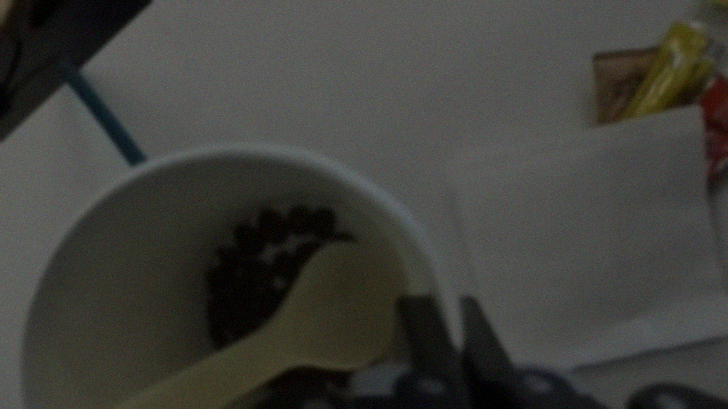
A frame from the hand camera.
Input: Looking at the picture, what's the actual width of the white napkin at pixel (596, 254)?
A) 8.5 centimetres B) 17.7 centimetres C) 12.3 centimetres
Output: C
